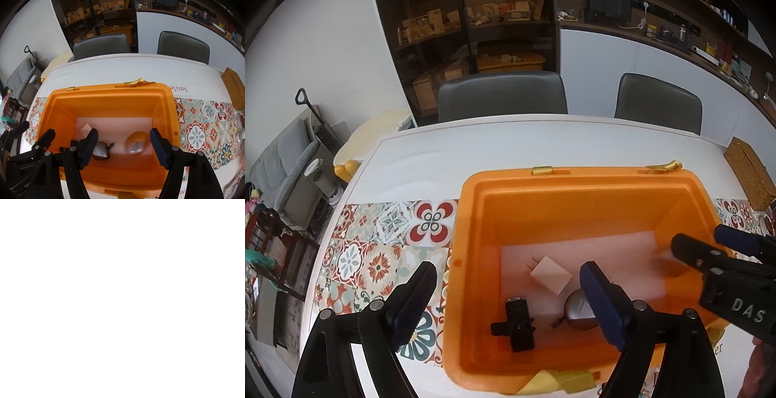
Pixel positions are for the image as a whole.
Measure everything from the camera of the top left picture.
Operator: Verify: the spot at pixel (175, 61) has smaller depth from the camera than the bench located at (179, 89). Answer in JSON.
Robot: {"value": false}
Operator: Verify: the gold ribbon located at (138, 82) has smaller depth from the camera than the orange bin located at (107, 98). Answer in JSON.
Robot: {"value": true}
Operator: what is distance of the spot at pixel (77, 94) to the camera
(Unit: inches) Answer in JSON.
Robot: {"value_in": 7.7}
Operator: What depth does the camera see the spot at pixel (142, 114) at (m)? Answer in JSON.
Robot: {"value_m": 0.253}
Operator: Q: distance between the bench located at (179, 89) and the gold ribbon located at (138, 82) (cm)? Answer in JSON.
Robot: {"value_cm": 26.5}
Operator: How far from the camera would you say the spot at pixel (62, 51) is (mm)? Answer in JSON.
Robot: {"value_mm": 1215}
